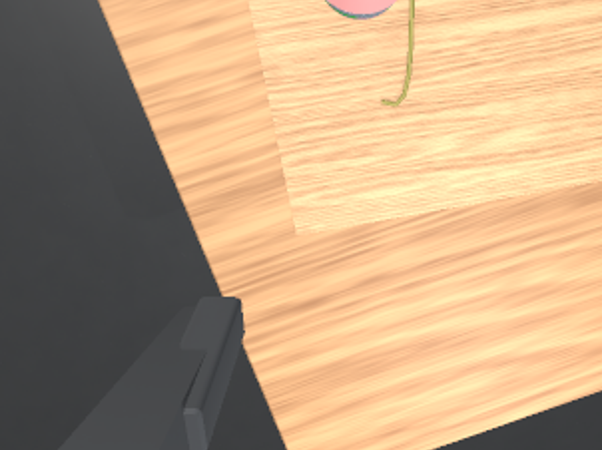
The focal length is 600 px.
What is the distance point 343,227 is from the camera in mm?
477

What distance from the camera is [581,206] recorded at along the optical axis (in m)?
0.45

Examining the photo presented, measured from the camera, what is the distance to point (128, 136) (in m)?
1.10

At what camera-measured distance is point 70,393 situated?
126.4 cm

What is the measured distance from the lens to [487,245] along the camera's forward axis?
471 mm

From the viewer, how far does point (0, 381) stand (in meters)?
1.27

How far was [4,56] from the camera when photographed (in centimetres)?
108.1
